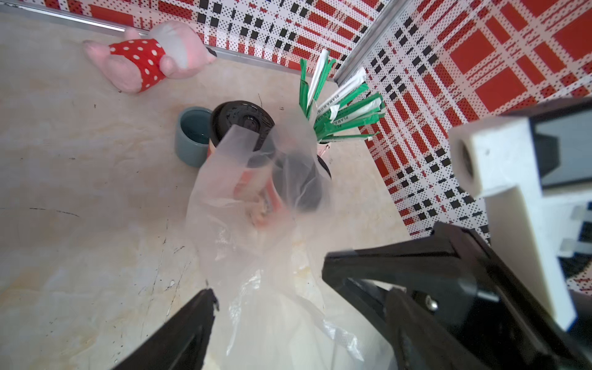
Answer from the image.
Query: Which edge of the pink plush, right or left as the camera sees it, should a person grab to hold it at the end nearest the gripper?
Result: right
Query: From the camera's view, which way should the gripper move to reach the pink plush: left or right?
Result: left
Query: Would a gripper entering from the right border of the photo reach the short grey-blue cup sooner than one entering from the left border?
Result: no
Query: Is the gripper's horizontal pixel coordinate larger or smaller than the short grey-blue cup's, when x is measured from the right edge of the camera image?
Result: smaller
